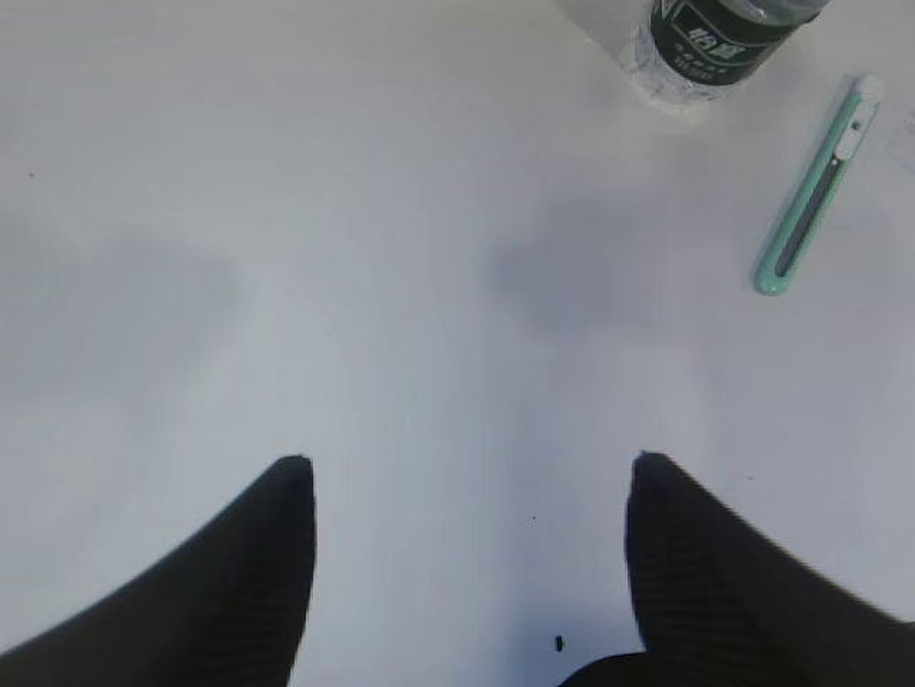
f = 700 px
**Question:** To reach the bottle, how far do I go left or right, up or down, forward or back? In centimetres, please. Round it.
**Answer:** right: 10 centimeters, up: 7 centimeters, forward: 24 centimeters

